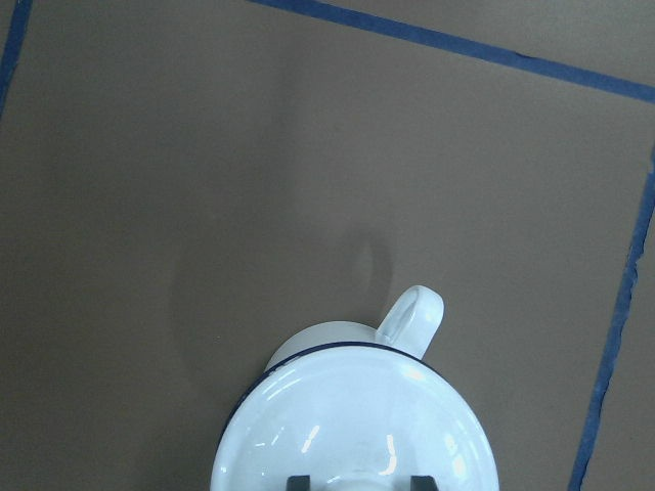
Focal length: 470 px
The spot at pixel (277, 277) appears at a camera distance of 29 cm.
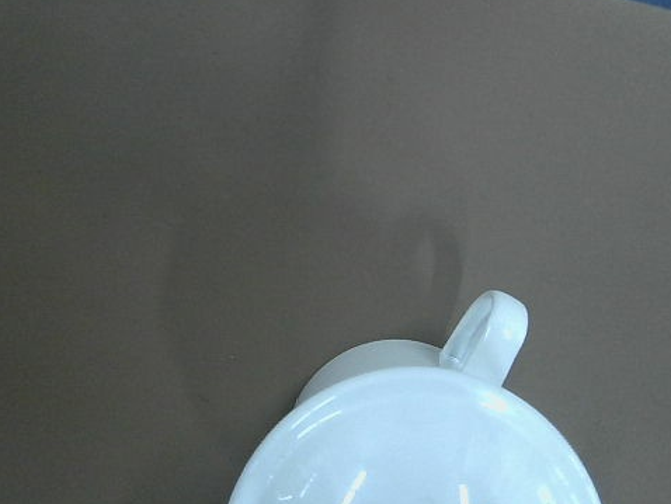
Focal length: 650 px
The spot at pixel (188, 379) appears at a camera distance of 30 cm.
